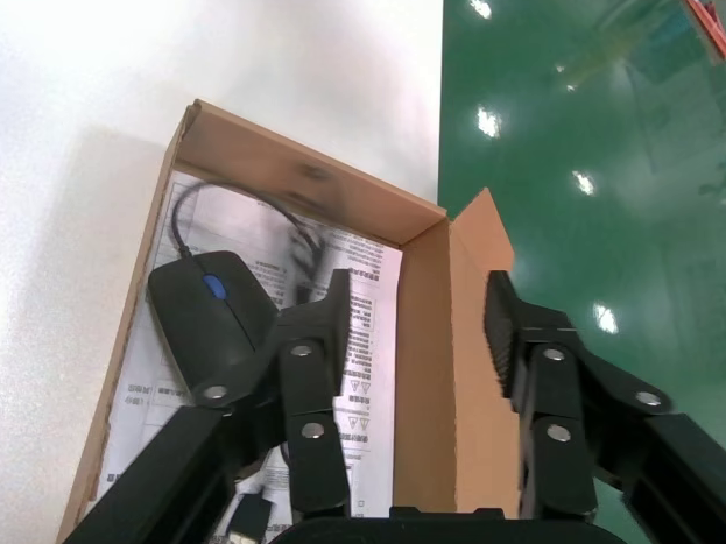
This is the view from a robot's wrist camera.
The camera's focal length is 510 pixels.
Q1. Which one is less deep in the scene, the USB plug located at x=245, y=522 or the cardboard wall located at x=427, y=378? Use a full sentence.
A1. The nearer to the camera, of the USB plug located at x=245, y=522 and the cardboard wall located at x=427, y=378, is the USB plug.

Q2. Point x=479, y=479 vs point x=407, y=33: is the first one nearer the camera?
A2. yep

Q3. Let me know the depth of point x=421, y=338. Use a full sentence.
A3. In this image, the depth of point x=421, y=338 is roughly 31.3 centimeters.

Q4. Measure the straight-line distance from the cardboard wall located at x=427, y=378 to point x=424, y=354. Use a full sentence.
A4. A straight line from the cardboard wall located at x=427, y=378 to point x=424, y=354 would be 1.4 centimeters long.

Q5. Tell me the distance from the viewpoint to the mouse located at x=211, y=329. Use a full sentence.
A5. In camera coordinates, the mouse located at x=211, y=329 has a depth of 25.2 centimeters.

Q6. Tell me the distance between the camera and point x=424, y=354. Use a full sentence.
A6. The camera is separated from point x=424, y=354 by 30.7 centimeters.

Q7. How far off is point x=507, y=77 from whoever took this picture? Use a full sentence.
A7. The photo places point x=507, y=77 at a depth of 202.3 centimeters.

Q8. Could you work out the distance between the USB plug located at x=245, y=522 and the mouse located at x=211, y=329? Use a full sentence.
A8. The distance from the USB plug located at x=245, y=522 to the mouse located at x=211, y=329 is 9.7 centimeters.

